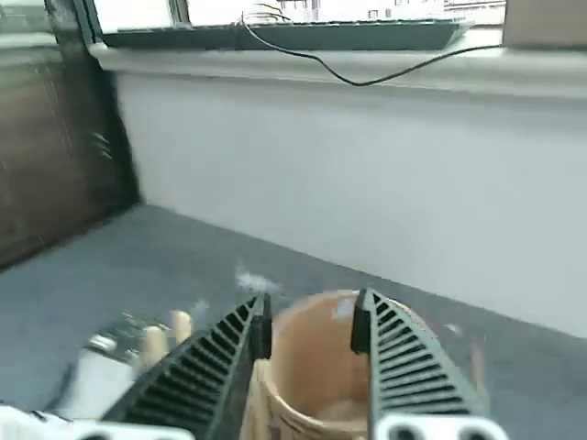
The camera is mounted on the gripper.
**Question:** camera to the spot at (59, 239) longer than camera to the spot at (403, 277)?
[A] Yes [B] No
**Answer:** A

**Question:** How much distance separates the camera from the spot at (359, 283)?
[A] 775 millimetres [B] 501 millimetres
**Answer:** B

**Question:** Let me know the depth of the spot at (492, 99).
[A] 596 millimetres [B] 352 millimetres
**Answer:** B

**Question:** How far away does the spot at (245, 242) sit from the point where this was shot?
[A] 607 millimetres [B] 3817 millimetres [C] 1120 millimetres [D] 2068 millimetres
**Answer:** A

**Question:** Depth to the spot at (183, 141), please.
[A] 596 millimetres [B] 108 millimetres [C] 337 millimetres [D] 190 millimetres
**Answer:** A

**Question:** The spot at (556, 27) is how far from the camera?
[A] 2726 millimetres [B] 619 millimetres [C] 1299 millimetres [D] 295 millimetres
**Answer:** D

